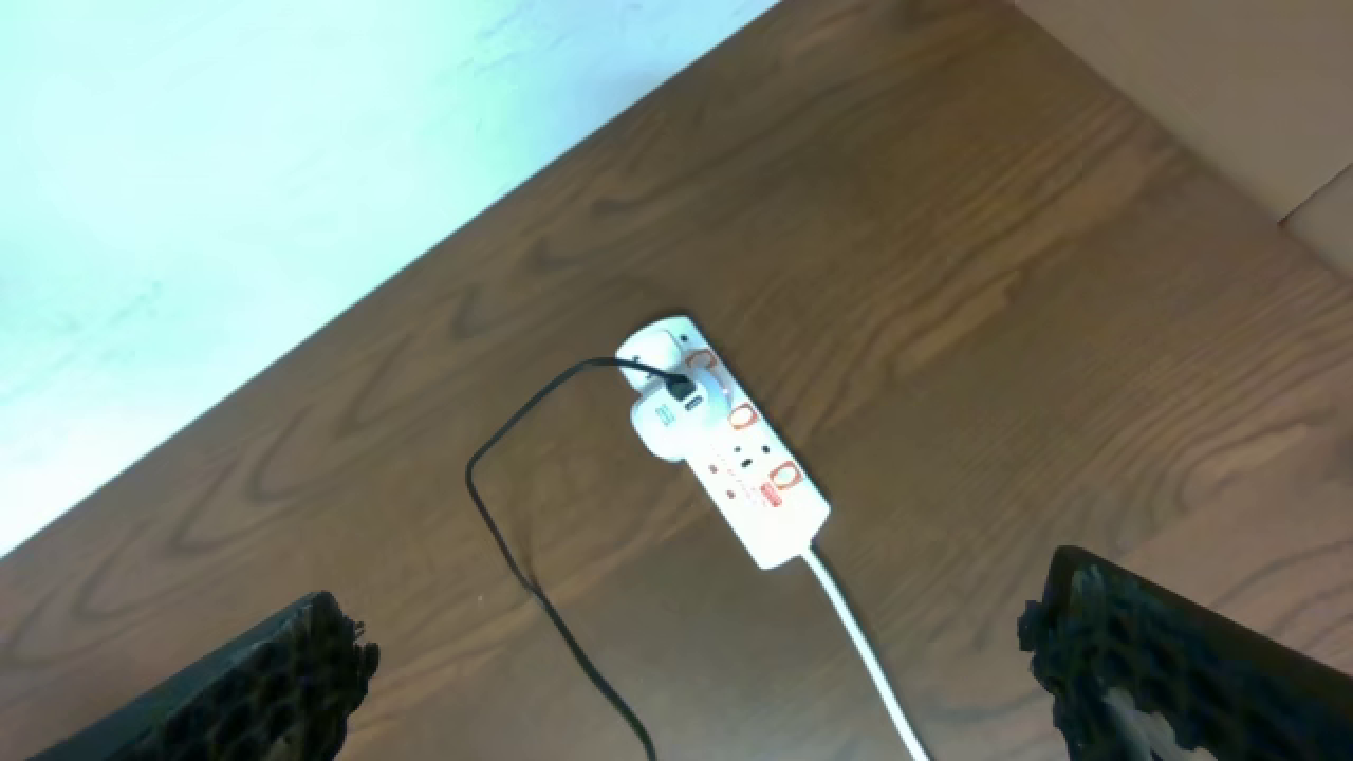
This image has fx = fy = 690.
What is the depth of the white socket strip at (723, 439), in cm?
51.4
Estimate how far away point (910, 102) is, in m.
0.582
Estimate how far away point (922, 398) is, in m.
0.511
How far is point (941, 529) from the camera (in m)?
0.482
